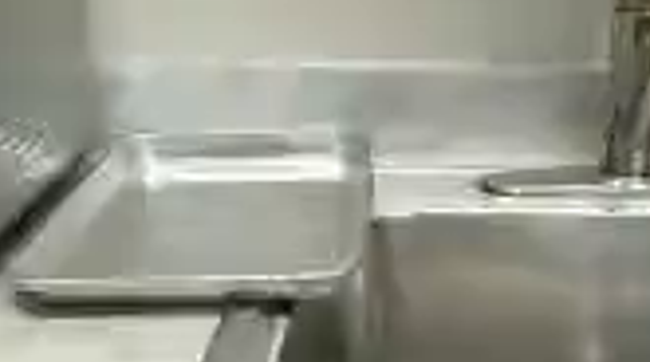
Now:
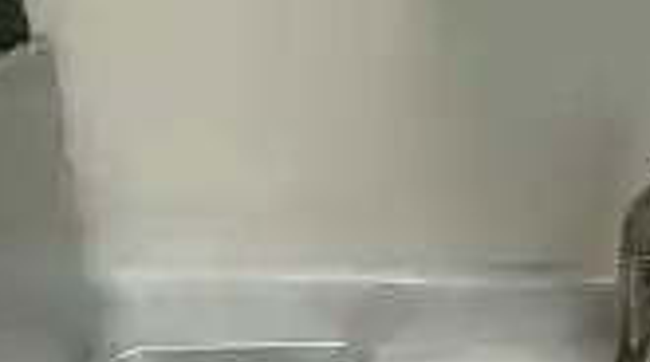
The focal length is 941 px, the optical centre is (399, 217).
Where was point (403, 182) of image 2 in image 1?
out of view
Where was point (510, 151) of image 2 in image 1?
out of view
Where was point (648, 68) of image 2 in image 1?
out of view
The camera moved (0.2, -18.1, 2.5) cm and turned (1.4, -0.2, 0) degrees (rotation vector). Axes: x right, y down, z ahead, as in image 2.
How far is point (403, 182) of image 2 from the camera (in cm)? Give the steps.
Same point in image 1: out of view, so can't triangulate
Depth by eye: about 86.0 cm
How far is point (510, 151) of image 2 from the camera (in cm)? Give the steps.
Same point in image 1: out of view, so can't triangulate
Depth by eye: about 84.7 cm
